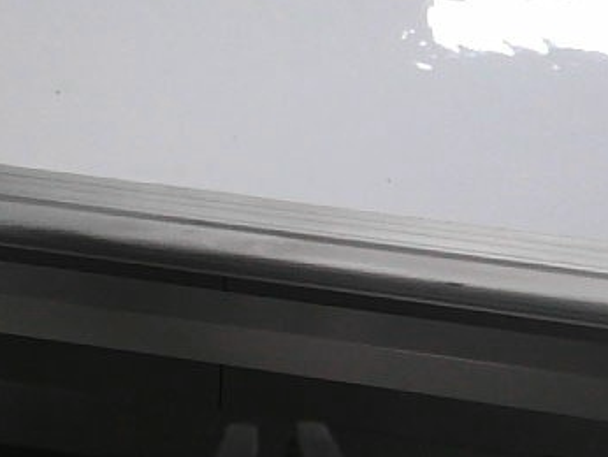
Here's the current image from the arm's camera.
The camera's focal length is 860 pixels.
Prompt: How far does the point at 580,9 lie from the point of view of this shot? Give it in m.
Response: 0.253 m or so.

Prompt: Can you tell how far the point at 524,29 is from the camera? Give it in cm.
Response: Somewhere near 25.3 cm.

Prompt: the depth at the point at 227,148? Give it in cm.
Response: 24.9 cm from the camera.

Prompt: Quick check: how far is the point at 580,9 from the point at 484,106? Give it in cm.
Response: My estimate is 4.0 cm.

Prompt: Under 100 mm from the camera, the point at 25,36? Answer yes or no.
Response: no

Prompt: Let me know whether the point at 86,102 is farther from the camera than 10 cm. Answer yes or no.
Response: yes

